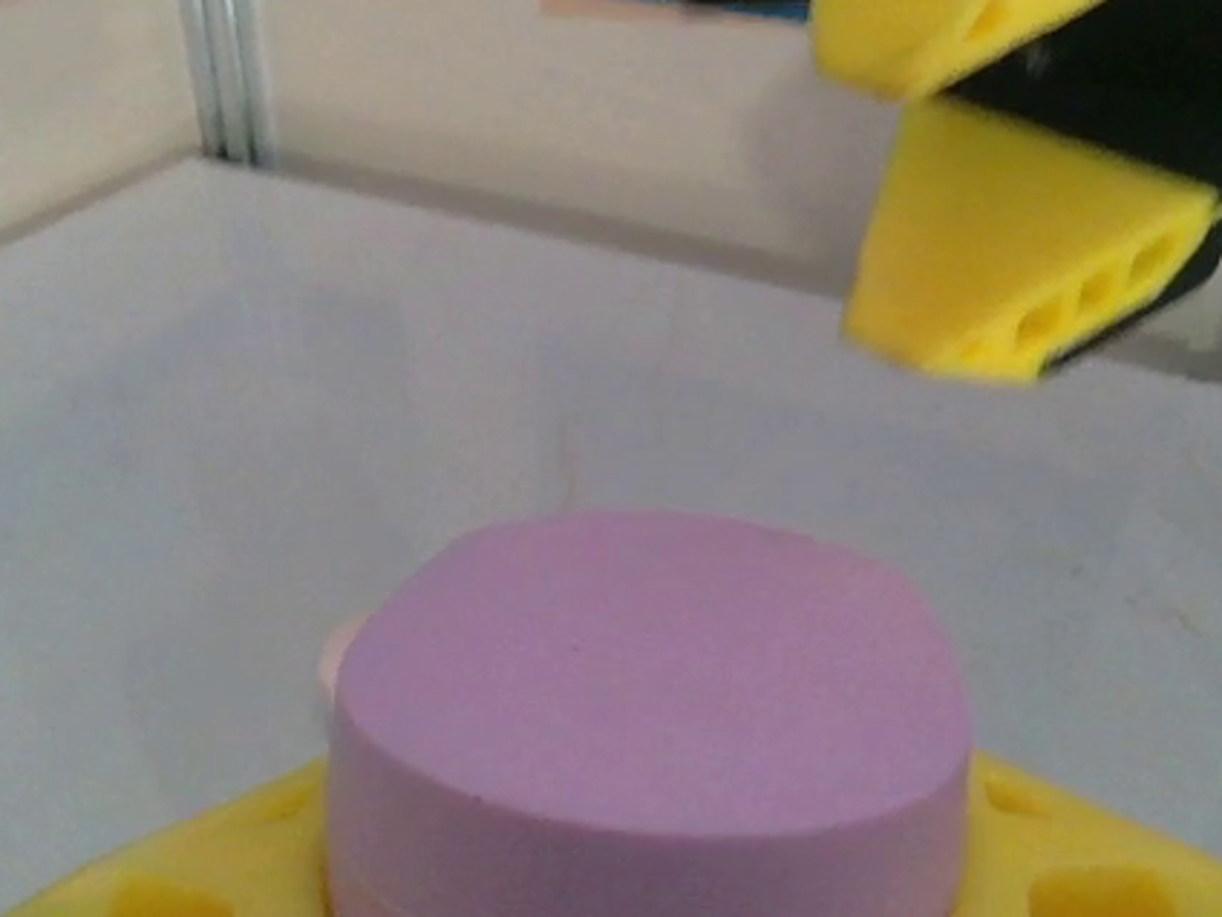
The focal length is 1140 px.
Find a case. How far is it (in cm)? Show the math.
Location: (649, 754)
Opposite edges: (329, 804), (964, 804)
Span in pixels = 964 - 329 = 635 px
True span: about 3.5 cm
Distance from the camera = focal length * true span / span in pixels = 1140 * 3.5 / 635 = 6.3 cm
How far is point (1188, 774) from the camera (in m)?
0.363
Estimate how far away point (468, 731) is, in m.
0.061
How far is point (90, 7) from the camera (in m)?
0.693
